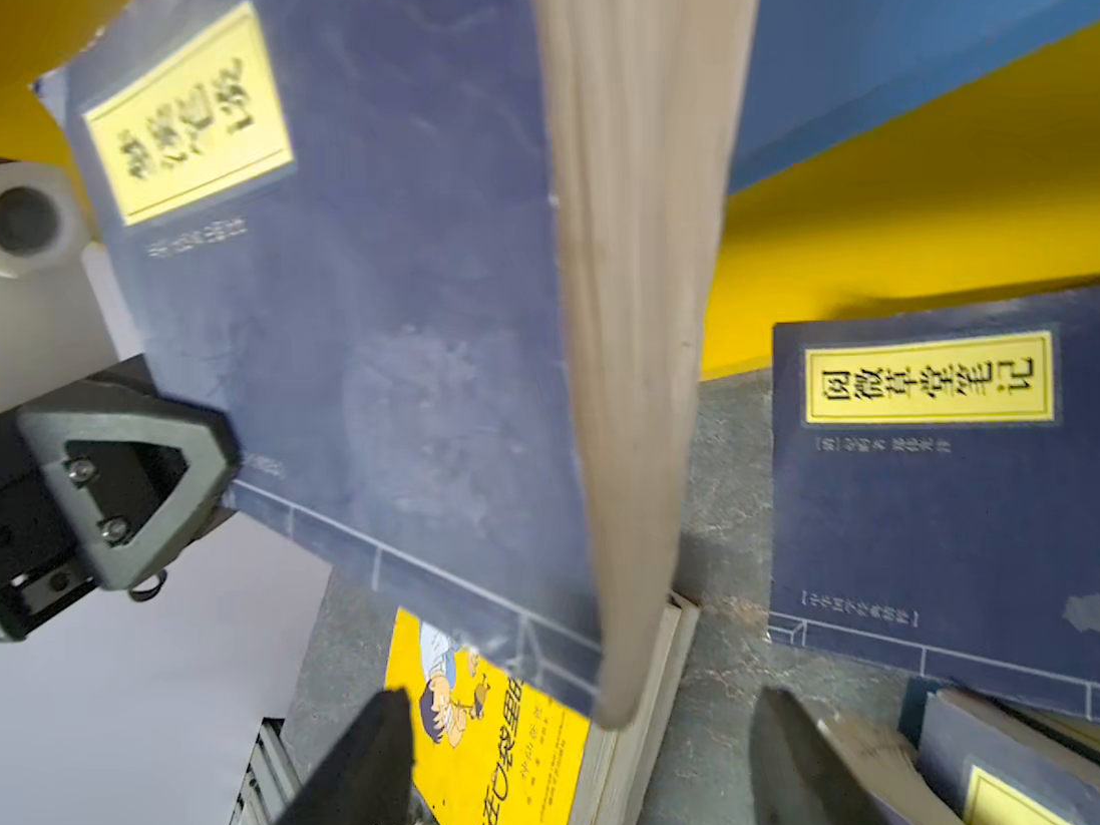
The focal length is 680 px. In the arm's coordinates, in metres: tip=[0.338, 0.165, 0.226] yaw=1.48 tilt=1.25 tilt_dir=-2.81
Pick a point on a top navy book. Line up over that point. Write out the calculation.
Top navy book: at (304, 102)
Going straight down, the gripper lands at: (594, 732)
Error right in the image ~ -0.012 m
Error up in the image ~ 0.094 m
Image right, in the arm's axes = (cos(yaw), sin(yaw)) = (cos(1.48), sin(1.48)) = (0.091, 0.996)
Image up, in the arm's axes = (-sin(yaw), cos(yaw)) = (-0.996, 0.091)
Move = error right * image right + error up * image up = -0.012 * (0.091, 0.996) + 0.094 * (-0.996, 0.091) = (-0.095, -0.003) m
Goal = tip + move = (0.338, 0.165) + (-0.095, -0.003) = (0.243, 0.162) m
Distance to move = sqrt((-0.095)**2 + (-0.003)**2) = 0.095 m
Lined up before the move (within 0.02 m)? 0.095 >= 0.02, so no
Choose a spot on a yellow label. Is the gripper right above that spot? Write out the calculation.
Yellow label: at (191, 131)
Going straight down, the gripper lands at: (594, 732)
Error right in the image ~ -0.056 m
Error up in the image ~ 0.116 m
Image right, in the arm's axes = (cos(yaw), sin(yaw)) = (cos(1.48), sin(1.48)) = (0.091, 0.996)
Image up, in the arm's axes = (-sin(yaw), cos(yaw)) = (-0.996, 0.091)
Move = error right * image right + error up * image up = -0.056 * (0.091, 0.996) + 0.116 * (-0.996, 0.091) = (-0.121, -0.045) m
Goal = tip + move = (0.338, 0.165) + (-0.121, -0.045) = (0.217, 0.120) m
Distance to move = sqrt((-0.121)**2 + (-0.045)**2) = 0.129 m
Lined up (within 0.02 m)? 0.129 >= 0.02, so no
